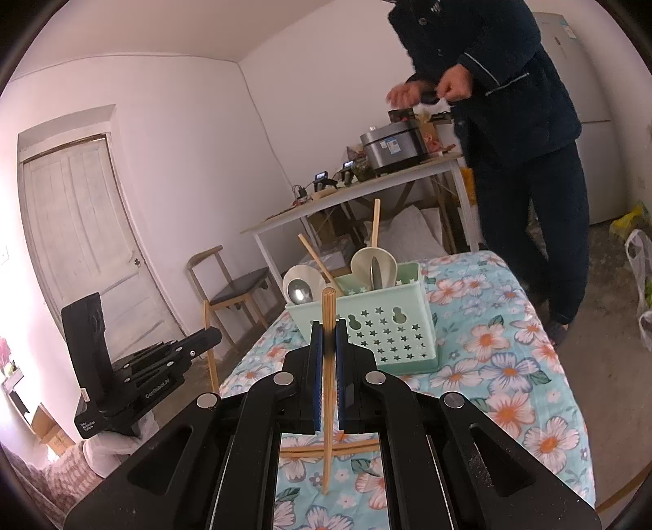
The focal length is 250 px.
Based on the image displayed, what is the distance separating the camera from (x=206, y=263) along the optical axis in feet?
5.309

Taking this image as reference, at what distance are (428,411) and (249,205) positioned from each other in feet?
7.362

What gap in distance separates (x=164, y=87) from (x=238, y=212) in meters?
1.416

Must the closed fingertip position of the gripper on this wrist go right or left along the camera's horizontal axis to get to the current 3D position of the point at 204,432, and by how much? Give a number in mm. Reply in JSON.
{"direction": "left", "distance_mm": 39}

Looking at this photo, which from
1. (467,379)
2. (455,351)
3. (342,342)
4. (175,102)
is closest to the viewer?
(342,342)

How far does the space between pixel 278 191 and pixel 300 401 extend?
2.570 metres

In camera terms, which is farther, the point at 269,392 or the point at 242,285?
the point at 242,285

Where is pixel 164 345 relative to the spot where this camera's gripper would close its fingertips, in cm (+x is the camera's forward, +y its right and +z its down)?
(7.7, -17.5, 4.3)

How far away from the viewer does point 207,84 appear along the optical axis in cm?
175.5

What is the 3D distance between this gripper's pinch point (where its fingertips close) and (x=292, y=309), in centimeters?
20.9

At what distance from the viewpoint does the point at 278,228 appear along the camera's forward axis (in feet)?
7.685

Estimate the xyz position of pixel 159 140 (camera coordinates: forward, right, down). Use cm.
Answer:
(138.1, -132.7, -97.5)

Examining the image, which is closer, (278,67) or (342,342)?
(342,342)

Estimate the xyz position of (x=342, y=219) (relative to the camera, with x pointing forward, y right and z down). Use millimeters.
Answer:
(2149, 75, -416)

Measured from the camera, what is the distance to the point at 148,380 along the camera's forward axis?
13.6cm

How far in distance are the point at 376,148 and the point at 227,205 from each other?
141.5 cm

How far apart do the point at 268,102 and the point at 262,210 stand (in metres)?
1.275

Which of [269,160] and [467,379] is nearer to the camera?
[467,379]

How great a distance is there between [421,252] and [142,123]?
2.254 meters

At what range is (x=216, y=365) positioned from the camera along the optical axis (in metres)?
1.489

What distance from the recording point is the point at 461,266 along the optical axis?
470 mm

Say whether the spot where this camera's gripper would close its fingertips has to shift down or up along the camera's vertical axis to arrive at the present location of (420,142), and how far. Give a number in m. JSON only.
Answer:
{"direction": "up", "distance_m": 0.549}

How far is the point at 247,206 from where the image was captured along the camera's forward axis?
2064 mm

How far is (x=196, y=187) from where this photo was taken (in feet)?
5.440

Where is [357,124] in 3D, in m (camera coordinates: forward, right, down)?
(2.004, 0.219, -1.302)

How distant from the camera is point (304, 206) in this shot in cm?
116.8

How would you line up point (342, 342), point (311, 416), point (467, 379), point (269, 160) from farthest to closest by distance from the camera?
1. point (269, 160)
2. point (467, 379)
3. point (342, 342)
4. point (311, 416)
